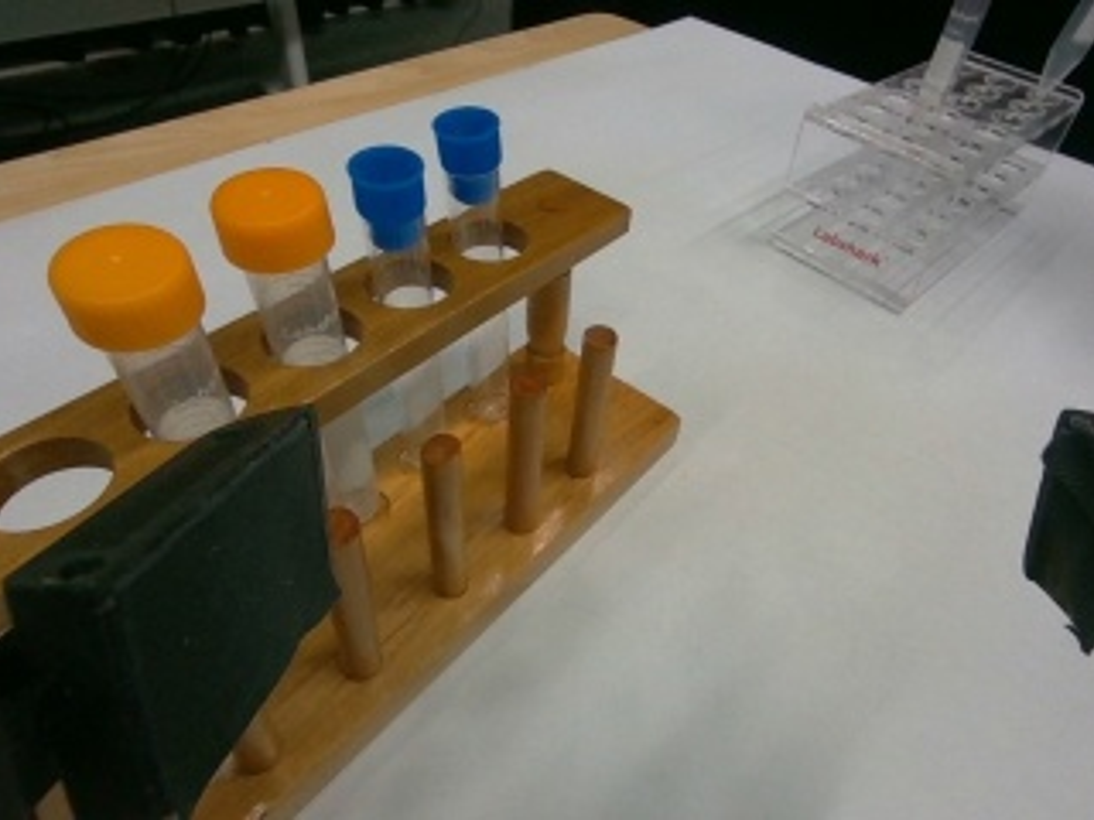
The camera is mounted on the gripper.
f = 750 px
[request] need width of the orange cap near (x=268, y=203)
[reply] I'd put it at 0.019 m.
[request] Say how far the orange cap near (x=268, y=203) is from the orange-capped tube near (x=121, y=271).
[reply] Around 0.029 m, point to point.
